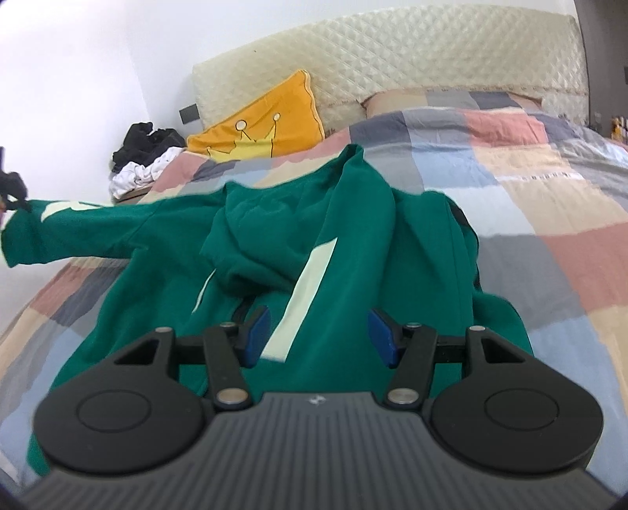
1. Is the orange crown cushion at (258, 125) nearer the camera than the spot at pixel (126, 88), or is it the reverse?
the orange crown cushion at (258, 125)
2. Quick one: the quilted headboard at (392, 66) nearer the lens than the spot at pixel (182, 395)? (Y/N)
N
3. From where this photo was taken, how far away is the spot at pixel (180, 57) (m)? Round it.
1.19m
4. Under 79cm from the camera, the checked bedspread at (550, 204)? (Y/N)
Y
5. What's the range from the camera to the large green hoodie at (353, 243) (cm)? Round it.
29cm
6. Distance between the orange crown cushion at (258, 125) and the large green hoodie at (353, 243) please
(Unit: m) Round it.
0.92m
